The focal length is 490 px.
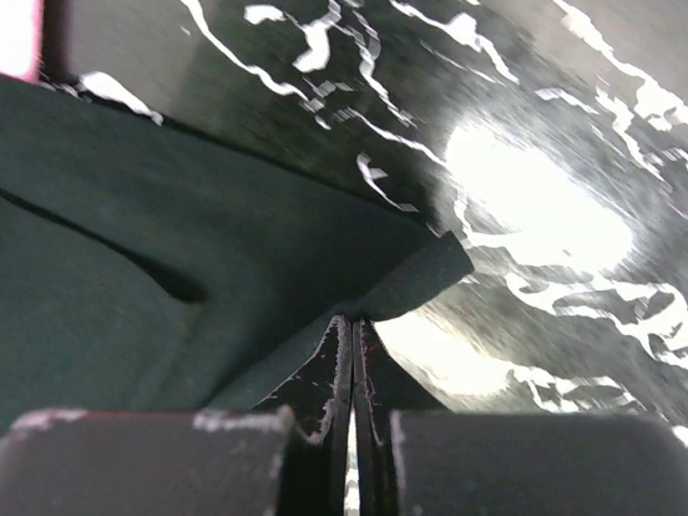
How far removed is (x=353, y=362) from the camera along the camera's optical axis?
11.0cm

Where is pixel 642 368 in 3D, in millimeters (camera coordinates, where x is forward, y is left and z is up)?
(205, -129, -48)

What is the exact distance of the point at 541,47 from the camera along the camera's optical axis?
16.1cm

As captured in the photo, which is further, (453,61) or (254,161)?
(254,161)

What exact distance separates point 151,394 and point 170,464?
22.5cm

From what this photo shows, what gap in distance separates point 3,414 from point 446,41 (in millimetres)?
275

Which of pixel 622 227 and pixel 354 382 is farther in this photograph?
pixel 622 227

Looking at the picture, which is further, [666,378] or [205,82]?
[666,378]

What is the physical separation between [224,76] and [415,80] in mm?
68

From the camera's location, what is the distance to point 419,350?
0.21 meters

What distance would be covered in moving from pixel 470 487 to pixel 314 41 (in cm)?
16.5

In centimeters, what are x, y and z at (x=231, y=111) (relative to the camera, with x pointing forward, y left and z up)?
(18.1, 4.1, 5.4)

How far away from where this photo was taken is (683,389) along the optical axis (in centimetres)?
20.7

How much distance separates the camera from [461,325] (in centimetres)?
20.7

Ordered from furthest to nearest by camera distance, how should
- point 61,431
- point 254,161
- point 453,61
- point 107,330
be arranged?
point 107,330 → point 254,161 → point 453,61 → point 61,431

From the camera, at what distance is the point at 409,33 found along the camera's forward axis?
0.16m

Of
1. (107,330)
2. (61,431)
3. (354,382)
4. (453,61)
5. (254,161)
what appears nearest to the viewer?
(61,431)

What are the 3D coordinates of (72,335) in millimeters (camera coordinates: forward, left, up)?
(228, 126, -36)

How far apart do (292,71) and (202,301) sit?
0.338 feet

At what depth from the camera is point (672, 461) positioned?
3.2cm

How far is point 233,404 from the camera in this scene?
8.86 inches

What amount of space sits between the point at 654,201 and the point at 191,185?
0.579 feet

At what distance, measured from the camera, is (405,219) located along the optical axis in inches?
7.47
